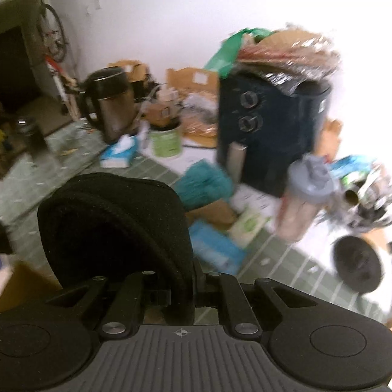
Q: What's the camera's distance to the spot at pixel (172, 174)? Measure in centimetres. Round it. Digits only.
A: 60
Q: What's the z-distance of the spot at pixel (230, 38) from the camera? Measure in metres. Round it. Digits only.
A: 0.29
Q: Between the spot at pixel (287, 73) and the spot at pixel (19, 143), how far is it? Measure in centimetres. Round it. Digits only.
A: 325
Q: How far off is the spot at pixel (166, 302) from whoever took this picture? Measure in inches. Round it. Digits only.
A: 4
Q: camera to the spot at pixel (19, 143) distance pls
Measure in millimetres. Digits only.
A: 2312
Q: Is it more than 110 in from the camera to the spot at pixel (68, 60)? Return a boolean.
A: false
